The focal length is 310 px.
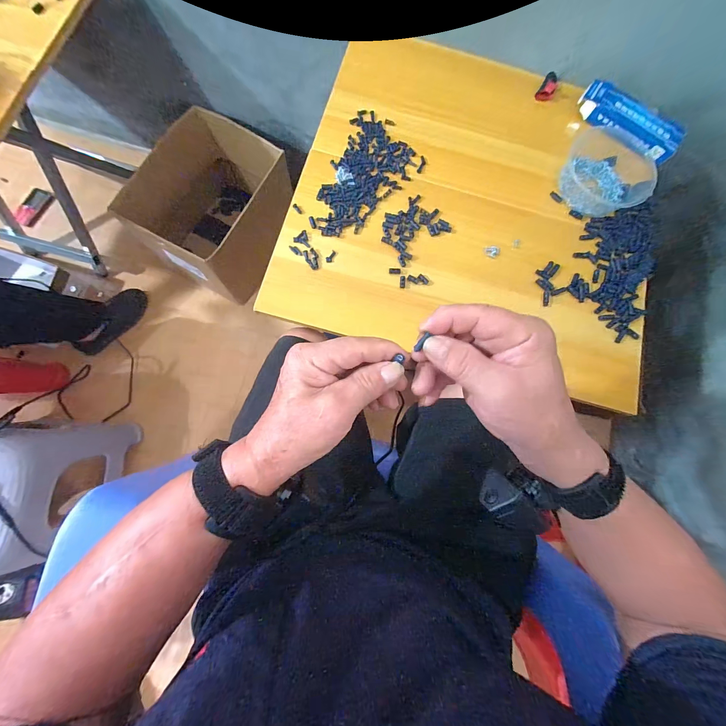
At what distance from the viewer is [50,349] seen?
0.857 metres

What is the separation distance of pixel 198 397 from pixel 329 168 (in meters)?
0.750

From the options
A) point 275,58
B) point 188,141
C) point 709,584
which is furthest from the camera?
point 188,141

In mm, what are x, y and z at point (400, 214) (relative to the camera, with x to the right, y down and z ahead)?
(61, -238, 493)

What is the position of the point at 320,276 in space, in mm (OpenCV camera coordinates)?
(-65, -132, 473)

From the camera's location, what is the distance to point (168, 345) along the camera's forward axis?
953mm

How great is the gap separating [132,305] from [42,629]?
3.212 ft

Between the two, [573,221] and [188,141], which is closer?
[573,221]

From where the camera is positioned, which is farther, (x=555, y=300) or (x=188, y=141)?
(x=188, y=141)

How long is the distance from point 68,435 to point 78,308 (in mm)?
401

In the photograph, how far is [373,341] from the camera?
0.720ft

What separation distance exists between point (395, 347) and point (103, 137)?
4.587ft

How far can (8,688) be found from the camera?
0.176 meters

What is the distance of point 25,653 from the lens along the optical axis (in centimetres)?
18.1

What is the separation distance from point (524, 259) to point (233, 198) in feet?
3.058

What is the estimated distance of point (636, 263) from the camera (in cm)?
49.0

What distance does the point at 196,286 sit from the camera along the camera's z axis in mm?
953

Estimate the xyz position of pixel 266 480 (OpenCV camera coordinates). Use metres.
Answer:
(-0.066, 0.080, 0.210)

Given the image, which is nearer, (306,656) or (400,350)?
(400,350)

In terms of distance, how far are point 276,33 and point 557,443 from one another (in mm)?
898

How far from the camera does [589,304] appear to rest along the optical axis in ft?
1.572

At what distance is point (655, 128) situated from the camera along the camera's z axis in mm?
507

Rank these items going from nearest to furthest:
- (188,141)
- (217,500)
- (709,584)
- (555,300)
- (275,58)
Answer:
(217,500) → (709,584) → (555,300) → (275,58) → (188,141)
